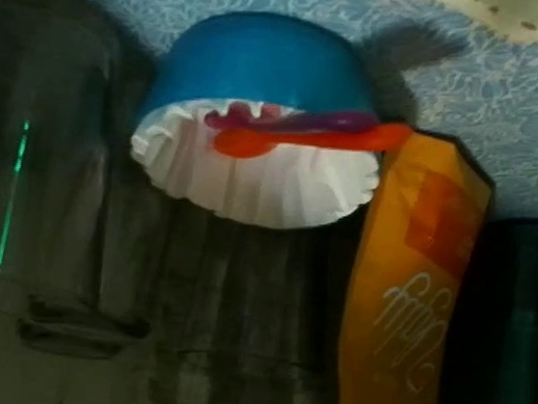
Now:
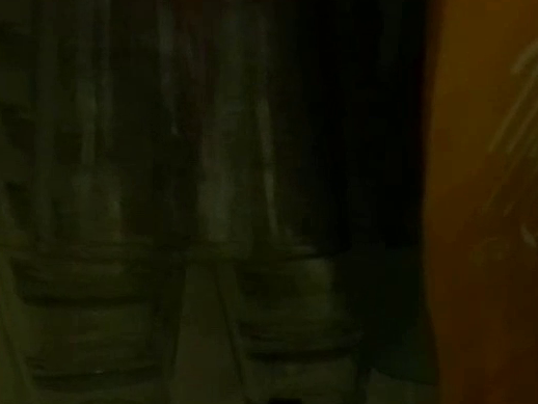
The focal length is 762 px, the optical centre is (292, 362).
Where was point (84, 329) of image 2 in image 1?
out of view
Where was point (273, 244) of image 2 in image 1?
[282, 364]
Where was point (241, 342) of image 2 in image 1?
out of view
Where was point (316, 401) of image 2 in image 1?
out of view
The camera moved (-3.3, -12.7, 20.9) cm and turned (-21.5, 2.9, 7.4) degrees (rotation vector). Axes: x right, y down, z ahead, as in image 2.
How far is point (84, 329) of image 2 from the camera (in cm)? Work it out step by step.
In image 1: out of view, so can't triangulate
Estimated depth: about 27.4 cm
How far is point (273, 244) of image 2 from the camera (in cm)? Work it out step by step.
In image 1: (282, 364)
Lens distortion: small
With the camera's turn undone = (282, 364) rotated by (21.5, -2.9, -7.4) degrees = (222, 69)
Shift in y = 69 - 244 = -175 px
Pixels from centre = 69 - 362 = -293 px
Depth = (focal length * move down - pixels from centre * move ahead) / shift = (762 * (-12.7) - (-293) * 20.9) / (-175) = (-9677.4 - (-6123.7)) / (-175) = -3553.7 / (-175) = 20.3 cm
